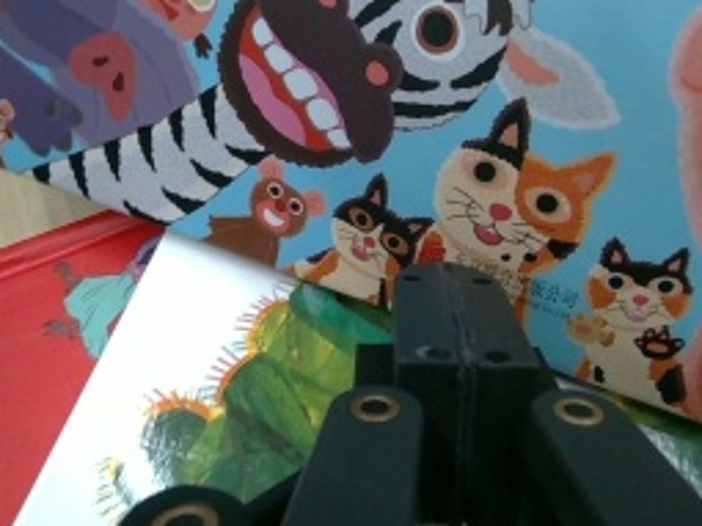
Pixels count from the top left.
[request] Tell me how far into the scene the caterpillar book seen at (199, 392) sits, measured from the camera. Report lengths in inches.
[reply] 4.4 in
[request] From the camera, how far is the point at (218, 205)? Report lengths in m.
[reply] 0.118 m
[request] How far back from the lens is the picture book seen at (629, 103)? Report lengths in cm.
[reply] 8.3 cm
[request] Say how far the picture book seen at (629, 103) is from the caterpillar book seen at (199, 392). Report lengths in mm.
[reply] 86 mm
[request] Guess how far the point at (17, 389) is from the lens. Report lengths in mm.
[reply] 131 mm
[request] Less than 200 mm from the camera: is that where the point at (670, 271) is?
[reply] yes
